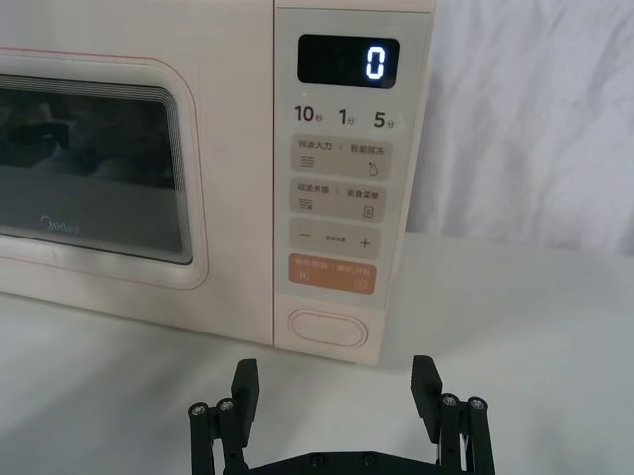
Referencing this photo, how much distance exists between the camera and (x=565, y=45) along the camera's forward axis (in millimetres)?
487

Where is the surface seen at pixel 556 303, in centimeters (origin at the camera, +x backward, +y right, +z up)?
(-40.0, 24.8, -6.5)

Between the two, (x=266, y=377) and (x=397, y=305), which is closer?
(x=266, y=377)

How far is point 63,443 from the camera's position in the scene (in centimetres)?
23.5

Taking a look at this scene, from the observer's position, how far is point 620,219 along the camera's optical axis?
561 mm

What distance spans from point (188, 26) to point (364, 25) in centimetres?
9.6

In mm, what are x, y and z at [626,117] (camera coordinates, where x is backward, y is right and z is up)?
(-507, 407, 161)

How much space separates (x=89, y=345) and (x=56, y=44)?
21.7 cm

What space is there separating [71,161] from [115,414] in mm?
176

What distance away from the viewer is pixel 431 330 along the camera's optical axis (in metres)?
0.35

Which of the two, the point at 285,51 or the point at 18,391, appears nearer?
the point at 285,51

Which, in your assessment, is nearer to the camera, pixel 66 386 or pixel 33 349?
pixel 66 386

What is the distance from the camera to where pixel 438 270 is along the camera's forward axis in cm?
44.5

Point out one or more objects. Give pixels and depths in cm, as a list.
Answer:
- narrow control panel [342,189]: 23.3 cm
- display [349,63]: 20.2 cm
- button [328,329]: 28.1 cm
- orange rectangular key [333,274]: 26.0 cm

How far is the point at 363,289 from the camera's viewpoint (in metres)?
0.26

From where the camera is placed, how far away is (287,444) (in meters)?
0.24

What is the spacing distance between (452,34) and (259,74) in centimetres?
39.6

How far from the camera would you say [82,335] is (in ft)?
1.04
